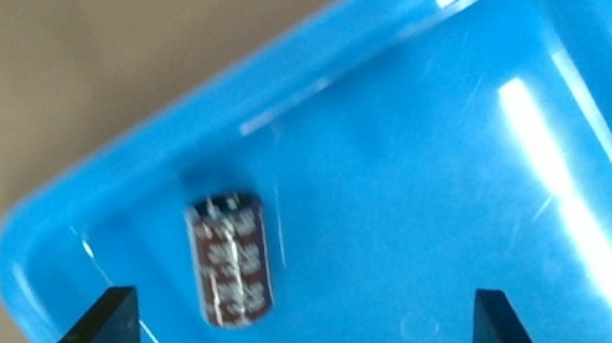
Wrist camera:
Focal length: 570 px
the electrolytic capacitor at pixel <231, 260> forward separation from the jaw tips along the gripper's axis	2 inches.
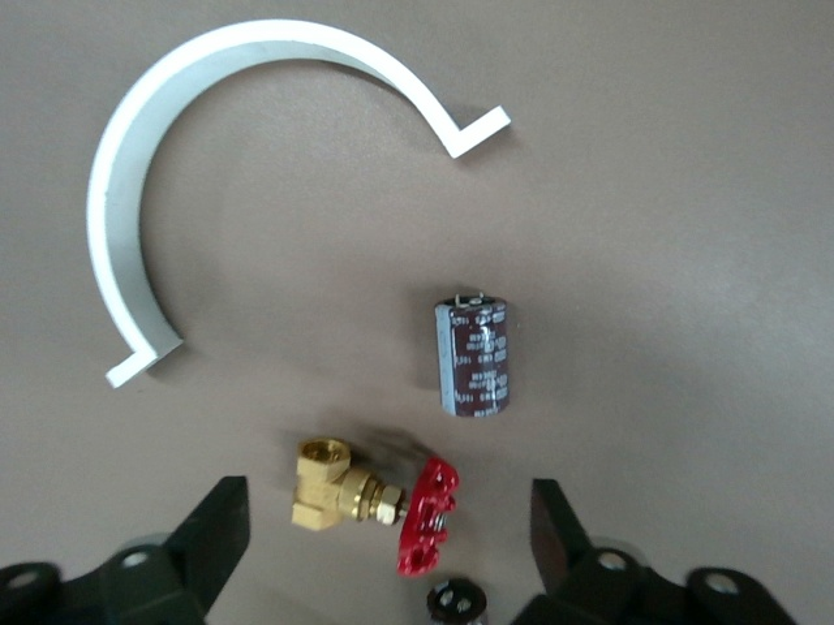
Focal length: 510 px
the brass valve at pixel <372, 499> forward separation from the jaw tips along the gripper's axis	2 inches.
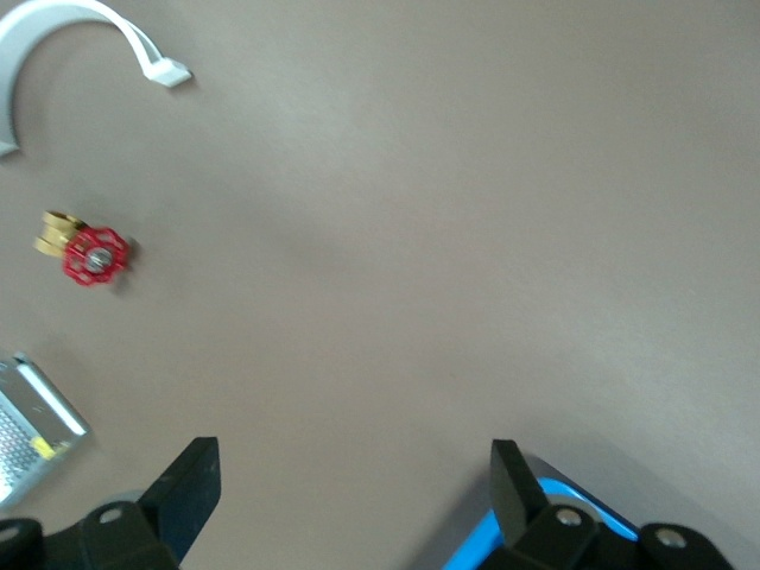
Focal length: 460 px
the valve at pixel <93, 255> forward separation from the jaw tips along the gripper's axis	8 inches.
